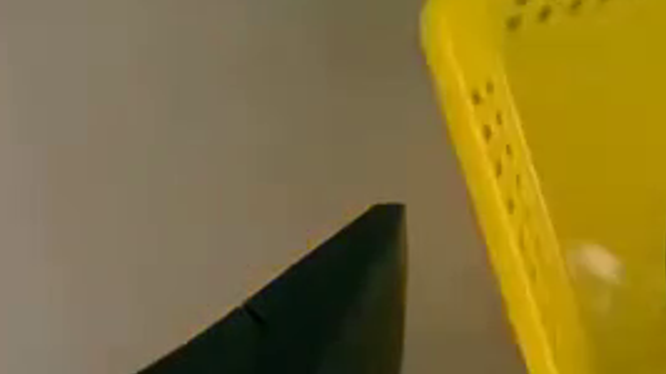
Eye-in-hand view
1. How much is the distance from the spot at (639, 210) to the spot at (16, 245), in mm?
143 mm
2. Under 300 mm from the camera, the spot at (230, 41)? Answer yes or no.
yes
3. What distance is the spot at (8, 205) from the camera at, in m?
0.199 m
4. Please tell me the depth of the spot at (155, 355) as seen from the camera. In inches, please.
7.9 in
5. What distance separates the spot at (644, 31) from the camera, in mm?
181 mm
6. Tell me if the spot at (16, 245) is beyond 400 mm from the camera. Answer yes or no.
no
